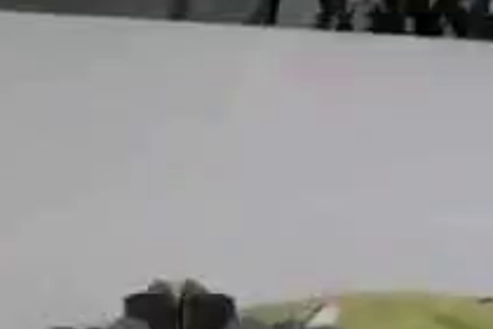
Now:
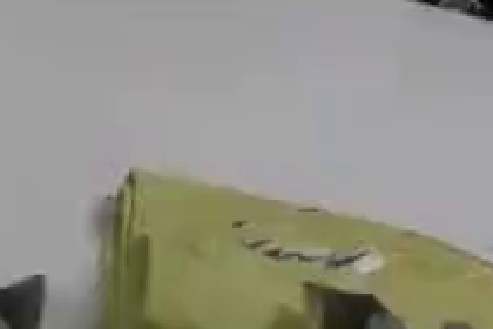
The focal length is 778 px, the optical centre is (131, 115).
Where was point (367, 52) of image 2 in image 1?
[296, 105]
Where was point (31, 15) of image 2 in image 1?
out of view
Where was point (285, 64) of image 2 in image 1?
[215, 143]
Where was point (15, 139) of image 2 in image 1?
out of view
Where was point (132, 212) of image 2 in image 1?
out of view
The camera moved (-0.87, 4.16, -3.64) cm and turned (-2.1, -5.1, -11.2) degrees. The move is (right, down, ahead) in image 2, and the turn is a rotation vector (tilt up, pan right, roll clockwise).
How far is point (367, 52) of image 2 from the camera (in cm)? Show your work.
Match in image 1: (296, 105)
Lens distortion: small
With the camera's turn undone = (296, 105) rotated by (2.1, 5.1, 11.2) degrees = (371, 116)
Disparity in y = 116 - 52 = 64 px
Pixels from centre = 116 - 115 = 1 px
Depth = (focal length × move down - pixels from centre × move ahead) / disparity = (778 × 4.16 - 1 × (-3.64)) / 64 = (3236.48 - (-3.64)) / 64 = 3240.12 / 64 = 50.6 cm
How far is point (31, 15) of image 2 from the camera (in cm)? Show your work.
Match in image 1: out of view, so can't triangulate
Estimated depth ≈ 42.2 cm
